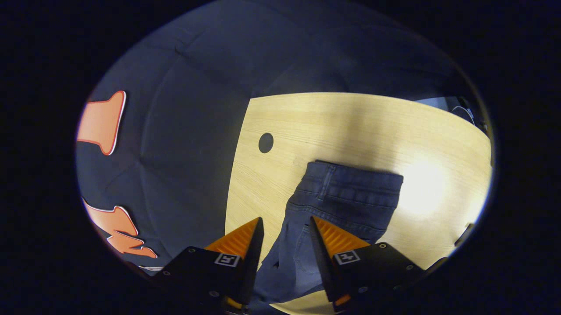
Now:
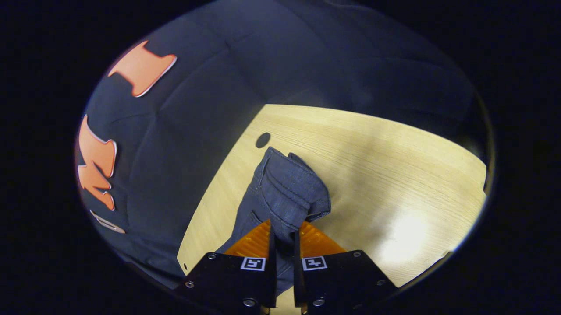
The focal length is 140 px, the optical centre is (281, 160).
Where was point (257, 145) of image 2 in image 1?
[262, 149]
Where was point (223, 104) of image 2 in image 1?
[205, 117]
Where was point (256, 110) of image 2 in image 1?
[243, 109]
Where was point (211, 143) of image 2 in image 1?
[211, 162]
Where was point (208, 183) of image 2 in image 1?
[226, 198]
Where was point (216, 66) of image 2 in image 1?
[177, 80]
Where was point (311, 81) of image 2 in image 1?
[289, 60]
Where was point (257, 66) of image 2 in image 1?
[223, 62]
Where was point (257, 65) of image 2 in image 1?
[224, 61]
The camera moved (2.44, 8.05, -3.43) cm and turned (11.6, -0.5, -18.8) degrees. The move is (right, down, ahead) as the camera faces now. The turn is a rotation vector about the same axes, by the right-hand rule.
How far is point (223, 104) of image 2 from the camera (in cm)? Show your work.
Same point in image 1: (205, 117)
Lens distortion: too large to triangulate
Depth by eye ~ 39.4 cm
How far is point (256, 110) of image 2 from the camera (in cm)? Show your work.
Same point in image 1: (243, 109)
Lens distortion: too large to triangulate
Depth by eye ~ 49.6 cm
